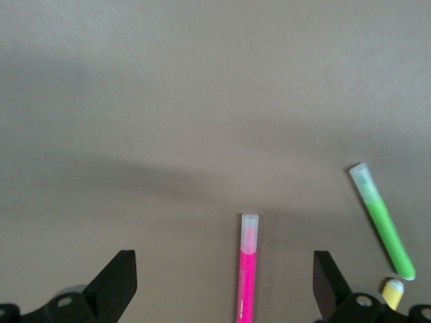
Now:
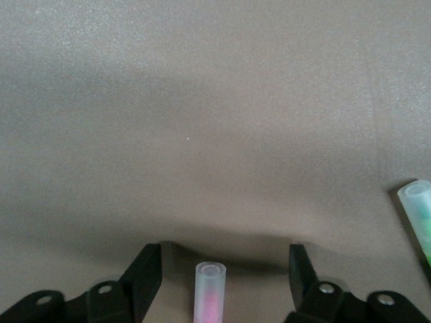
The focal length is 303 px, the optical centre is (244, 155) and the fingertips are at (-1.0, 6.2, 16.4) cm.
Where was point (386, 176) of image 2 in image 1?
[343, 162]
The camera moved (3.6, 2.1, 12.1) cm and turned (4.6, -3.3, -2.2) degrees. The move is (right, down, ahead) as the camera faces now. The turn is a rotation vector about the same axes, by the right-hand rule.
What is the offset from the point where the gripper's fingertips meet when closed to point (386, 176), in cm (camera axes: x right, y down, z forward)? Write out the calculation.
In image 1: (343, 162)
Lens distortion: small
With the camera's turn undone = (343, 162) rotated by (-4.6, 3.3, 2.2) degrees = (363, 191)
Parallax in x = 363 − 386 = -23 px
Pixels from centre = 363 − 244 = 119 px
Depth = (focal length × move right − pixels from centre × move ahead) / parallax = (303 × 3.6 − 119 × 12.1) / (-23) = (1090.8 − 1439.9) / (-23) = -349.1 / (-23) = 15.2 cm
Right of the camera = (x − centre x) × depth / focal length = (386 − 244) × 15.2 / 303 = 7.1 cm
Down from the camera = (y − centre y) × depth / focal length = (176 − 155) × 15.2 / 303 = 1.1 cm
Offset = (right, down, depth) − fingertips = (7.1, 1.1, 15.2) − (-1.0, 6.2, 16.4) = (8.1, -5.1, -1.2) cm
Between the fingers? no
